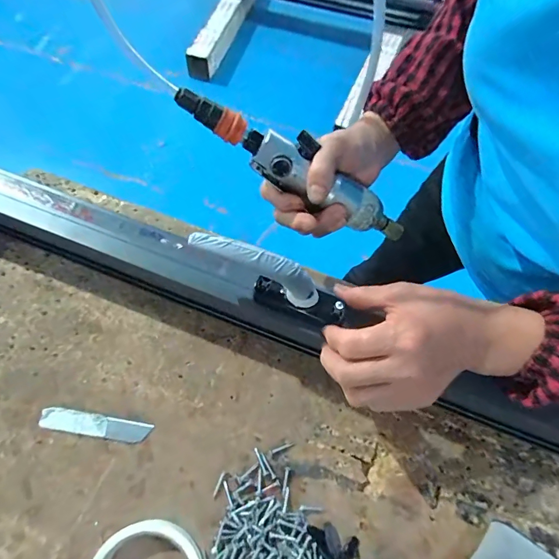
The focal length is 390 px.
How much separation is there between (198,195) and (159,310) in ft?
4.398

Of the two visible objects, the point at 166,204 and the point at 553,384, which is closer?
the point at 553,384

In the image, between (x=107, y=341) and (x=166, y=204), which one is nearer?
(x=107, y=341)

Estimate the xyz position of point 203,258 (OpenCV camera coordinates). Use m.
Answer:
(-0.075, -0.020, 0.379)

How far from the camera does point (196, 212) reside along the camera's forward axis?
1.749 meters

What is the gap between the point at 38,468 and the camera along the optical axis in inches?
13.76

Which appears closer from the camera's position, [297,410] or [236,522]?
[236,522]

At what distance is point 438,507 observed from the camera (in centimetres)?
36.1

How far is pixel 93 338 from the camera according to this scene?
40.4 centimetres

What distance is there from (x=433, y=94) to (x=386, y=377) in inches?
11.12

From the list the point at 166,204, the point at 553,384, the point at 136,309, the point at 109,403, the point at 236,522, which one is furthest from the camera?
the point at 166,204

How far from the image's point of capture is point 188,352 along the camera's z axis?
0.406 metres

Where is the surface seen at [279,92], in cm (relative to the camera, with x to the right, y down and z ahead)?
(-0.4, -92.0, 190.7)

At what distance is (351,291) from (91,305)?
0.282 meters

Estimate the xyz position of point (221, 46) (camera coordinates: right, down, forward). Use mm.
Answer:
(-283, -1121, 1858)

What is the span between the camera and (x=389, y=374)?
0.951 ft

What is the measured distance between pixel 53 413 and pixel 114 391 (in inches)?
2.23

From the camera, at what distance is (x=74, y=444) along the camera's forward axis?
1.180 feet

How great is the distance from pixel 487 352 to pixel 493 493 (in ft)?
0.513

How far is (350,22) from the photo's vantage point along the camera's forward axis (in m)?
2.008

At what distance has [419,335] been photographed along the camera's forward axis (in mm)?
280

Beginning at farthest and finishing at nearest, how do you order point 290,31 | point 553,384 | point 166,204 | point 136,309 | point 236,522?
point 290,31 > point 166,204 > point 136,309 > point 236,522 > point 553,384

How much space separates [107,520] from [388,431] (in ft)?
0.882
